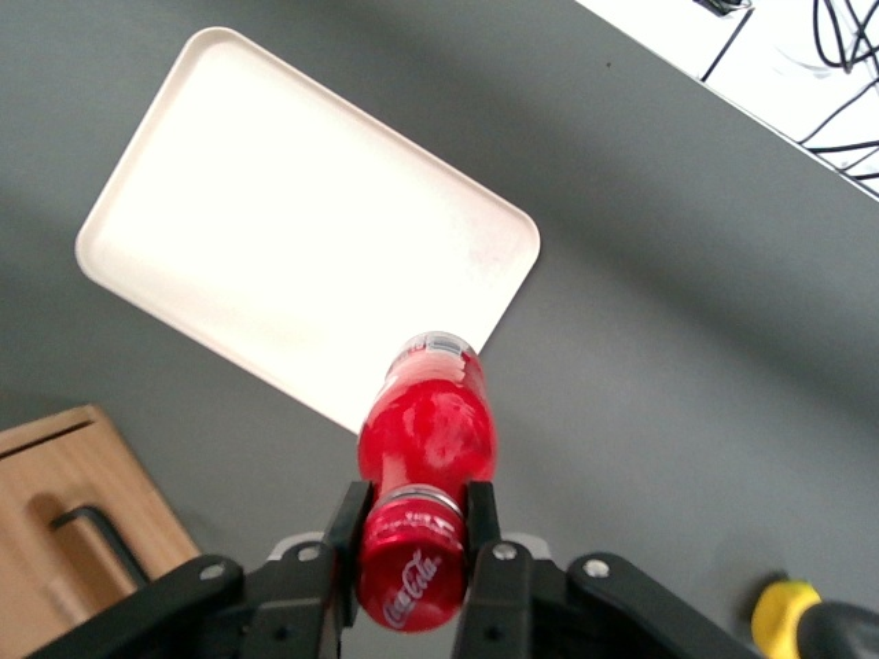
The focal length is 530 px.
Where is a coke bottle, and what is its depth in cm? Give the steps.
Position in the image: (423, 453)
Endpoints: (369, 482), (489, 483)
Size in the image = sqrt((489 - 369)**2 + (483 - 482)**2) = 120 px
True size ~ 3.5 cm
Depth = focal length * true size / size in the image = 530 * 3.5 / 120 = 15.5 cm
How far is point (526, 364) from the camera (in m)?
0.54
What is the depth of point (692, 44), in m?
0.52
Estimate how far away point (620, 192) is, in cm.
52.6
